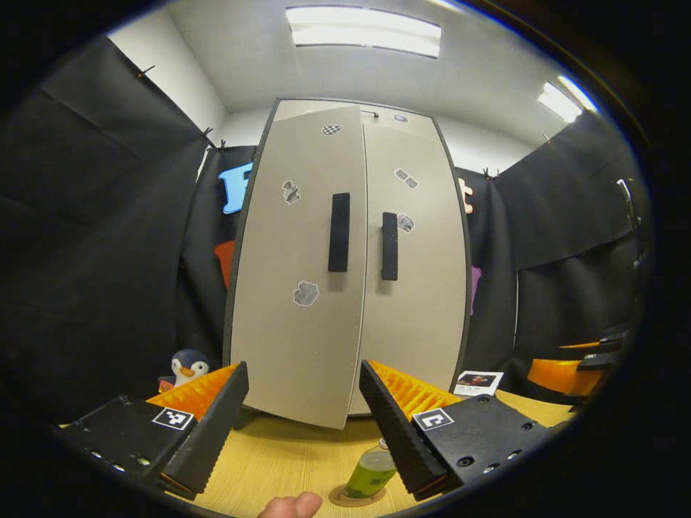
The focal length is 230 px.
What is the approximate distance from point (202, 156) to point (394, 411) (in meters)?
1.58

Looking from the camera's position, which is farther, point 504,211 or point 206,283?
point 504,211

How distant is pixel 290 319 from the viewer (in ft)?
1.16

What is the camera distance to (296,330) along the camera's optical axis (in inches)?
13.63

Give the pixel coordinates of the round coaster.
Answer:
[350,498]

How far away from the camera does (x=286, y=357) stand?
0.34m

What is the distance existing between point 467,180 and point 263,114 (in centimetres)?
206.7

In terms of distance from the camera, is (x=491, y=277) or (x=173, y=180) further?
(x=491, y=277)

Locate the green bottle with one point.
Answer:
[370, 470]

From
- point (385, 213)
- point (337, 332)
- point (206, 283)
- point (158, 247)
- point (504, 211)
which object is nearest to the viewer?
point (337, 332)

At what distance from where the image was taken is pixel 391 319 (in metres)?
0.40

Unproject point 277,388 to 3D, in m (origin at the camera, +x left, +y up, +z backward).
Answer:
(0.107, -0.250, -0.327)

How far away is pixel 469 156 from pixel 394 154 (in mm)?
1946

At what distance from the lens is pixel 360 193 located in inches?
14.58

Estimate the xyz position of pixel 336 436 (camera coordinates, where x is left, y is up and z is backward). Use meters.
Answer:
(-0.001, -0.508, -0.423)

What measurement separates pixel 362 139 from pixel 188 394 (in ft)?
1.59

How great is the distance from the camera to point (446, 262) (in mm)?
444

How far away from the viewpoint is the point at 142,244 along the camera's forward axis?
0.68 meters

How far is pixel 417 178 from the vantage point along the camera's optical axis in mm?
460
